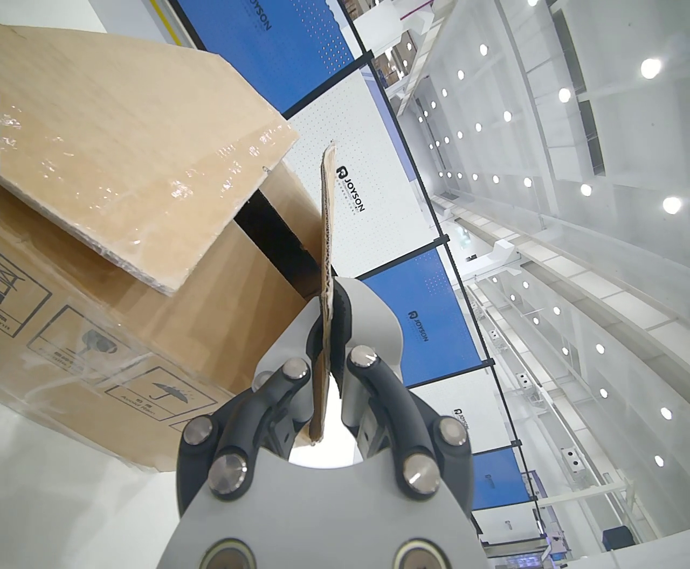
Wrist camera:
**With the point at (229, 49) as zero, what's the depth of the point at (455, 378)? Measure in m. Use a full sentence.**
The depth of the point at (455, 378) exceeds that of the point at (229, 49) by 0.97 m.

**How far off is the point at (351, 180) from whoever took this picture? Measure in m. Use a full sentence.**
The point at (351, 180) is at a depth of 2.22 m.

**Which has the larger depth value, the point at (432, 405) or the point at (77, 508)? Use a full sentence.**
When the point at (432, 405) and the point at (77, 508) are compared by camera distance, the farther is the point at (432, 405).

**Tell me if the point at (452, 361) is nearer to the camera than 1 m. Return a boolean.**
false

